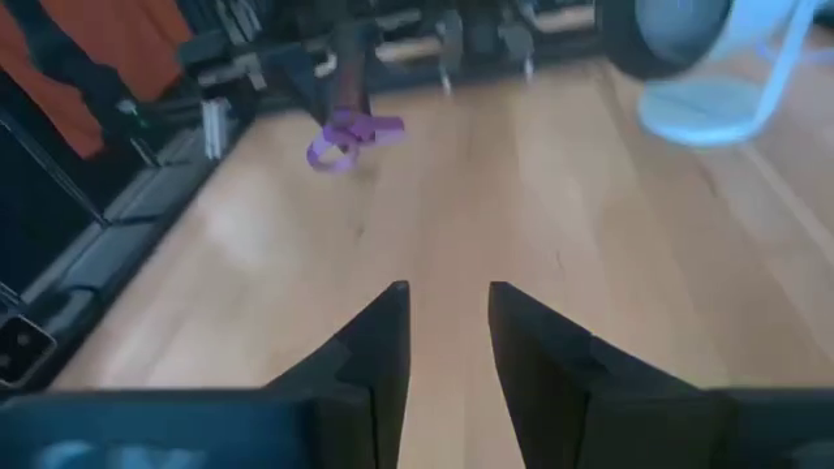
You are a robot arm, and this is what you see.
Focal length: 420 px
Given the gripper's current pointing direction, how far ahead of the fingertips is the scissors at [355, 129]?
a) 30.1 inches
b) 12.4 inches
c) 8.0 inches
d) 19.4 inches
c)
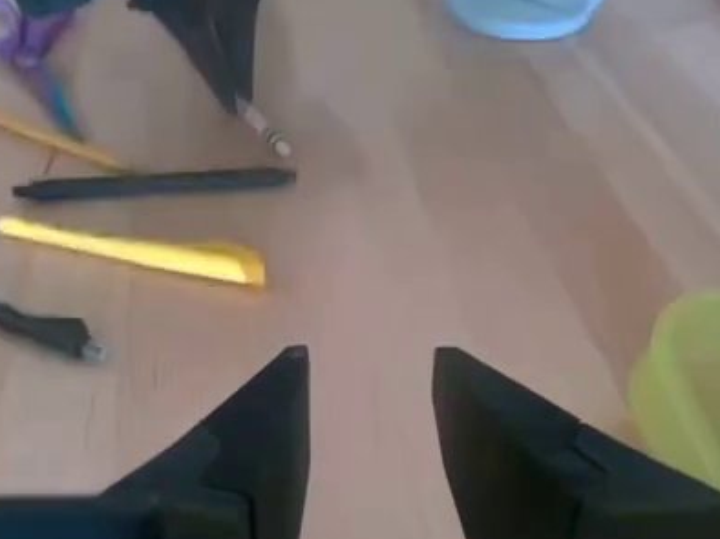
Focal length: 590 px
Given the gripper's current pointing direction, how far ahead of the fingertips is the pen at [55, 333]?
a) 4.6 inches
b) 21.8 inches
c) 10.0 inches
a)
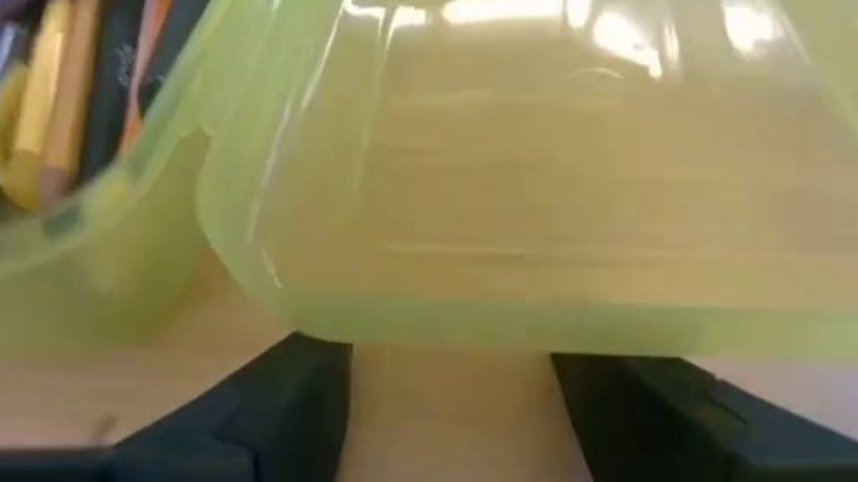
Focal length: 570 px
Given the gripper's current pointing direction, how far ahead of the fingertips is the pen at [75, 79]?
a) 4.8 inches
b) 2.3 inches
b)
